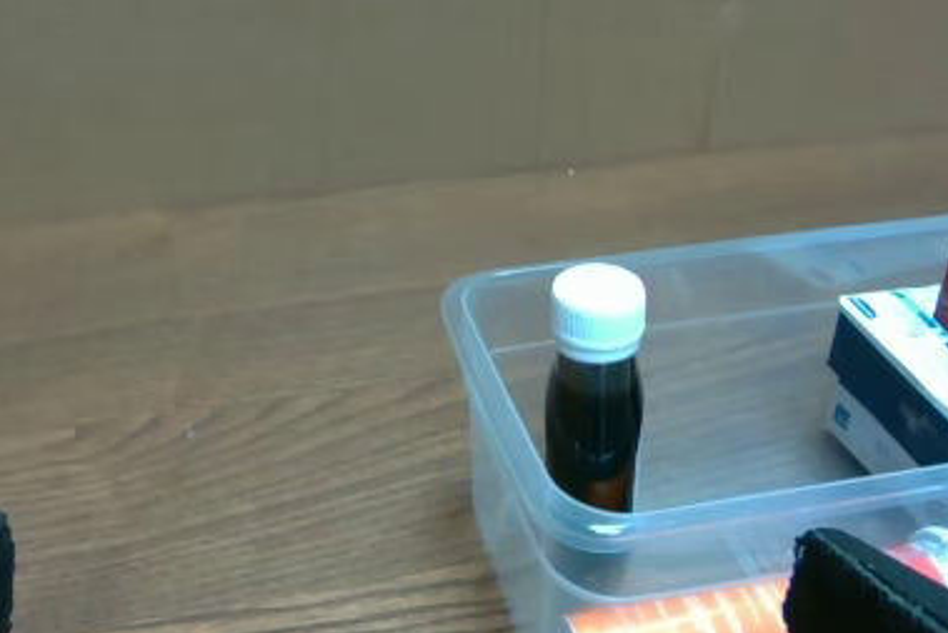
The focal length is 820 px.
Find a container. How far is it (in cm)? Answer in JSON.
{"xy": [501, 419], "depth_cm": 23.6}
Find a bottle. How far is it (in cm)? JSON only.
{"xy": [596, 419], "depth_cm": 26.1}
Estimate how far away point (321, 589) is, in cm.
30.1
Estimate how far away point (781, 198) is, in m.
0.588
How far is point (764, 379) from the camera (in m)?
0.357
